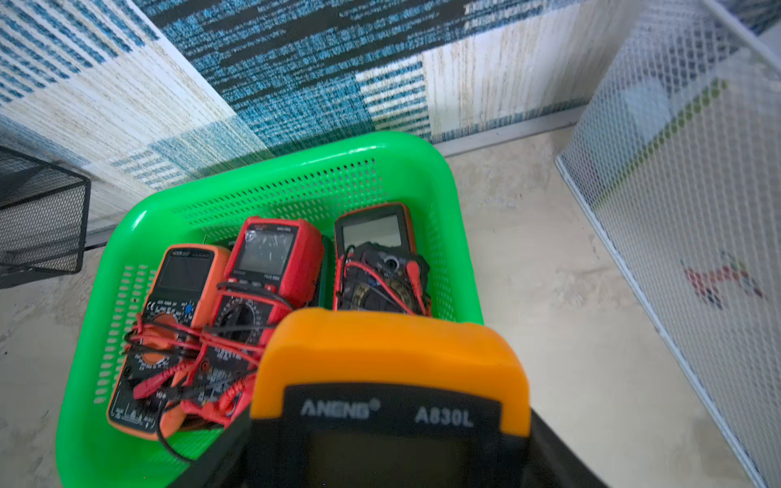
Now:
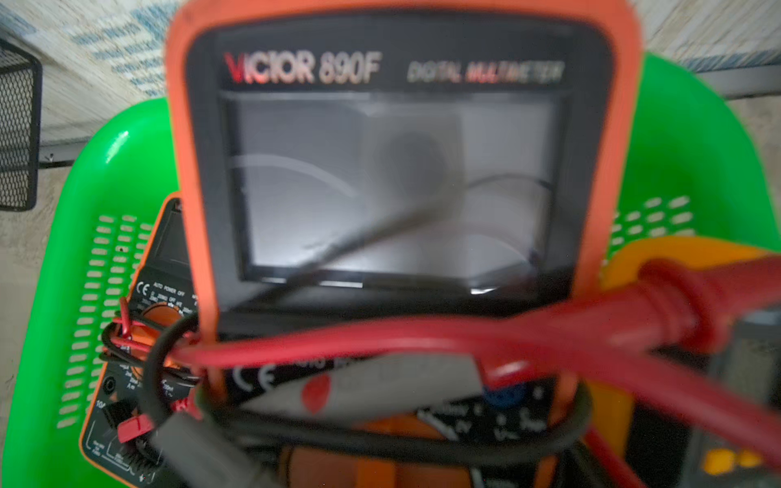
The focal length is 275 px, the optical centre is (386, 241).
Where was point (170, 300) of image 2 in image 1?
[167, 309]
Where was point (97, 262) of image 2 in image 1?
[122, 295]
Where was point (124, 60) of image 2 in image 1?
[142, 171]
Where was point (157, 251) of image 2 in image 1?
[161, 280]
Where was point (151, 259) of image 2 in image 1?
[157, 284]
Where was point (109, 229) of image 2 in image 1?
[130, 274]
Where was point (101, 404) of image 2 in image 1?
[123, 381]
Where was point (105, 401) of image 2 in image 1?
[125, 380]
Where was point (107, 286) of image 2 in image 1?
[128, 310]
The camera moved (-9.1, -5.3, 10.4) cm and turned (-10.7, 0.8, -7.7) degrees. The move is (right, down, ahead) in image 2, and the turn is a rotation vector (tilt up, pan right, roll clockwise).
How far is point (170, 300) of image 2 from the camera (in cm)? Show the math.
Match in image 1: (167, 309)
Lens distortion: small
Without the rotation = (167, 309) rotated by (10.7, -0.8, 7.7) degrees = (161, 227)
Disparity in y = 227 − 300 = -73 px
Pixels from centre = 227 − 241 = -14 px
Depth = (focal length × move down − pixels from centre × move ahead) ÷ disparity = (275 × (-5.3) − (-14) × 10.4) ÷ (-73) = (-1457.5 − (-145.6)) ÷ (-73) = -1311.9 ÷ (-73) = 18.0 cm
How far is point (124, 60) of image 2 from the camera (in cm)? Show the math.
Match in image 1: (142, 171)
Lens distortion: small, but non-square pixels can throw off triangulation
Depth ≈ 23.7 cm
